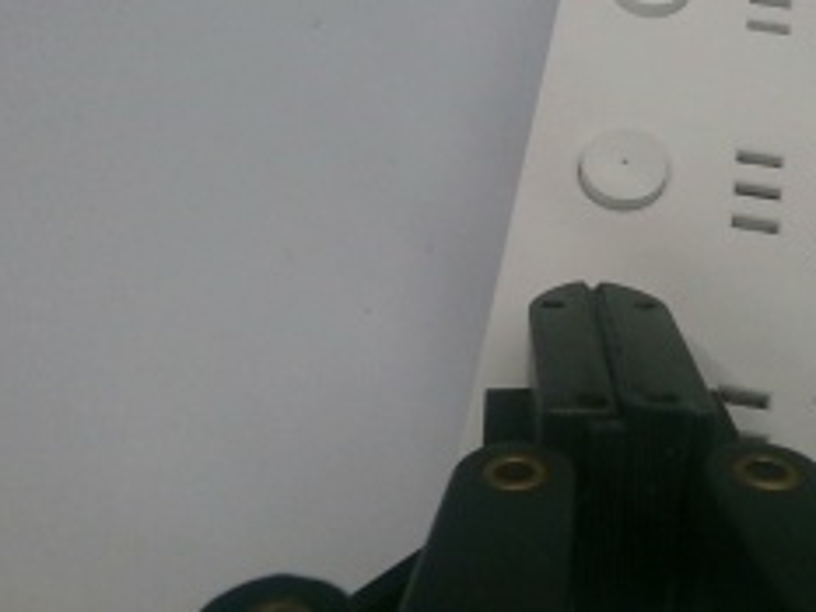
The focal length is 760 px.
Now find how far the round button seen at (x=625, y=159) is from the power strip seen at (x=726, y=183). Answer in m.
The distance is about 0.017 metres.
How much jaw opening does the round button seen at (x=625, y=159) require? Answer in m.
I'd estimate 0.014 metres.
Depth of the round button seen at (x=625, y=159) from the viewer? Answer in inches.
About 5.0 inches.
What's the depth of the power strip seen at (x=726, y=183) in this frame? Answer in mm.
It's about 125 millimetres away.
